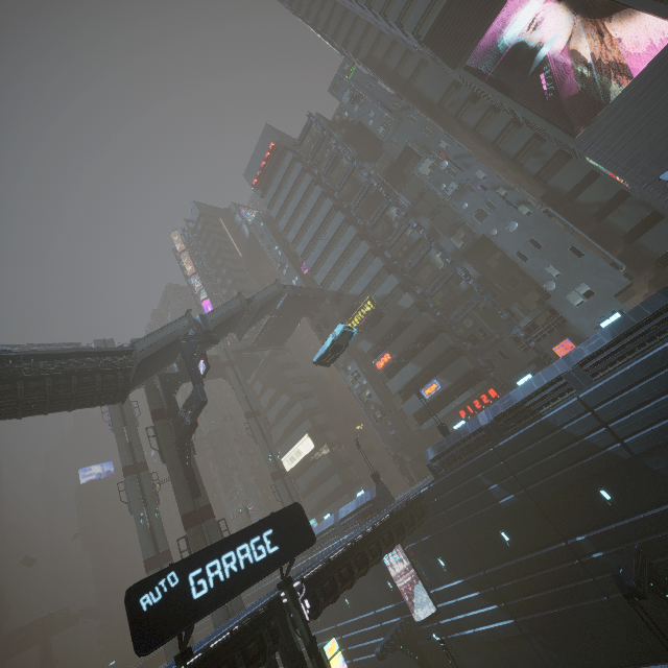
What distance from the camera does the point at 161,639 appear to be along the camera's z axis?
35.7 feet

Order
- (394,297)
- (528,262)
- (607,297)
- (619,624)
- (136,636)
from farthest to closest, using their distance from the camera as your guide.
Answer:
(394,297) > (528,262) > (607,297) > (619,624) > (136,636)

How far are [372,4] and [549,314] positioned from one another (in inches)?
1537

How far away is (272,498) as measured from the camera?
230ft

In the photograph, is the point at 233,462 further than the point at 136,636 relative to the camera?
Yes

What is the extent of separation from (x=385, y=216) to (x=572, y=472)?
108ft

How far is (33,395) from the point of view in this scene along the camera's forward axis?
20.4 metres

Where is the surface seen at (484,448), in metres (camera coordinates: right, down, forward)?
(10.35, 7.84, 22.92)

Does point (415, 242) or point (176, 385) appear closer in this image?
point (176, 385)

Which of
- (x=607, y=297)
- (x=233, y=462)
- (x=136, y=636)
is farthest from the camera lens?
(x=233, y=462)

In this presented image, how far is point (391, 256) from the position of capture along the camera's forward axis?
39.0 meters

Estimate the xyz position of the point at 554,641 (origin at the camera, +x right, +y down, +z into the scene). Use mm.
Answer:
(13064, 18191, 19766)

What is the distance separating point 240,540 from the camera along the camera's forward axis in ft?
46.4

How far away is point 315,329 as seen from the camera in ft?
161

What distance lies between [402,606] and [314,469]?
25103 mm

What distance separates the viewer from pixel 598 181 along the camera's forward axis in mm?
28812

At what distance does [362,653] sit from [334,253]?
41.6m

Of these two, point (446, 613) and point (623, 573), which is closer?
point (623, 573)

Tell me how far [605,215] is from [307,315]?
34.7m

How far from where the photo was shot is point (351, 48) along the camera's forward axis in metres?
47.0

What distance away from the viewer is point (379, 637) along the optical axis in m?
28.4

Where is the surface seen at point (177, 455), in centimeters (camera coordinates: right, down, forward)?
(-1288, 1004, 2758)

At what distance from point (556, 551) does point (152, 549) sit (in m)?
32.6
